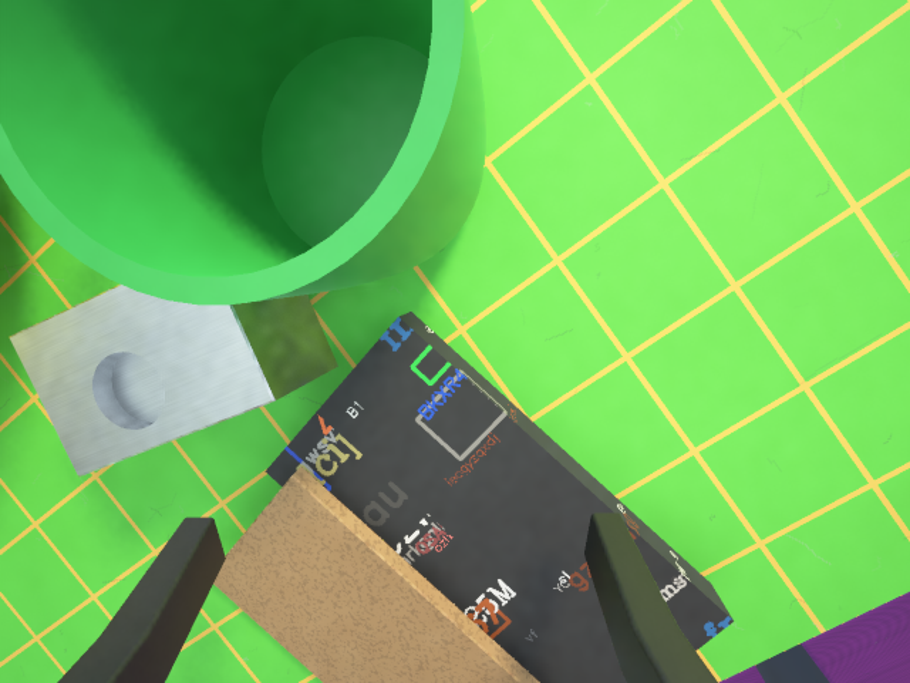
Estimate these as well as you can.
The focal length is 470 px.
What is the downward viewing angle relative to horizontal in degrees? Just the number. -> 78
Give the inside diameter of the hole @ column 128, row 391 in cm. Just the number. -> 2.1
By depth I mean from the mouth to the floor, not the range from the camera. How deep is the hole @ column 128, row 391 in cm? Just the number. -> 0.6
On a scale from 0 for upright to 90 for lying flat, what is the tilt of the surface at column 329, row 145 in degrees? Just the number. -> 90
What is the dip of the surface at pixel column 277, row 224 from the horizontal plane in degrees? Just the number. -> 84
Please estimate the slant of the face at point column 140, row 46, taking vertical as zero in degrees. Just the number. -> 1
